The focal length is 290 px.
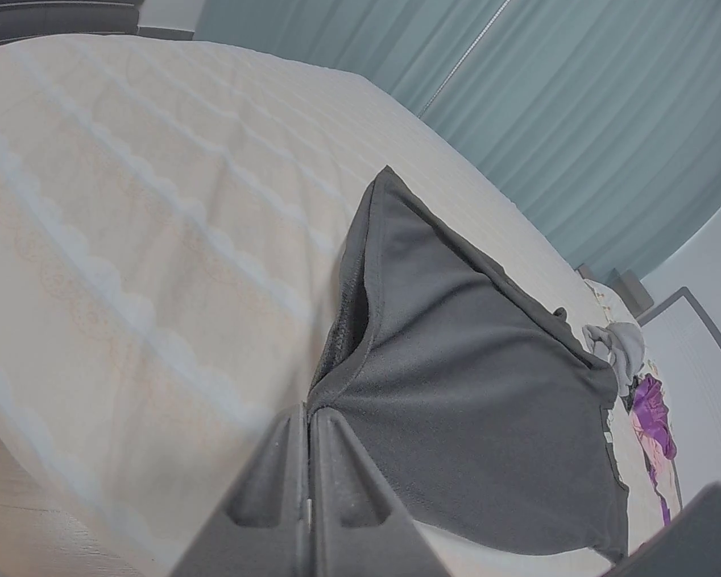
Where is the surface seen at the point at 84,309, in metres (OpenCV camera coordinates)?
(-0.130, 0.013, 0.103)

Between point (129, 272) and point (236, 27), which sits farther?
point (236, 27)

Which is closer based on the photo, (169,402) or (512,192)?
(169,402)

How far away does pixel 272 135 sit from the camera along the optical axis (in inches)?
11.72

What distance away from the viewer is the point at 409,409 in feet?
0.585

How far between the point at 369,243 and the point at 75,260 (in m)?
0.209

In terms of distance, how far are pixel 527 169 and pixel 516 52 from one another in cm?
59.2

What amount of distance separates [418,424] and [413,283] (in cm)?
12.5

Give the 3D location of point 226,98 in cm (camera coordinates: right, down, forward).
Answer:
(-16.0, -23.7, 29.6)

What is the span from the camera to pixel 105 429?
0.290 ft

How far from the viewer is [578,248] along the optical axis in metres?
1.550

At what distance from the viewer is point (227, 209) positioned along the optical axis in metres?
0.195

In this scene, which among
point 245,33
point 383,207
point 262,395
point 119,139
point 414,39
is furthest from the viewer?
point 245,33

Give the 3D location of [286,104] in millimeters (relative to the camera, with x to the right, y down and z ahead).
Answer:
(-106, -279, 386)

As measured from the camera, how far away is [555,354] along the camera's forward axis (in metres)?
0.356

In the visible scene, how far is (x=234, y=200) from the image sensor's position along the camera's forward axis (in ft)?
0.669

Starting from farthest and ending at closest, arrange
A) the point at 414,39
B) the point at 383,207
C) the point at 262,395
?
the point at 414,39, the point at 383,207, the point at 262,395

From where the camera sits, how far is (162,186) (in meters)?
0.168

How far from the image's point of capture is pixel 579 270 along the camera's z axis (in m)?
1.625

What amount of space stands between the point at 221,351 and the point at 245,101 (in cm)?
33.6

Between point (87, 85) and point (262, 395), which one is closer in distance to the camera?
point (262, 395)

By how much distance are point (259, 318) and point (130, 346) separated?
0.072 m

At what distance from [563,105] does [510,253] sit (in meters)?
1.212
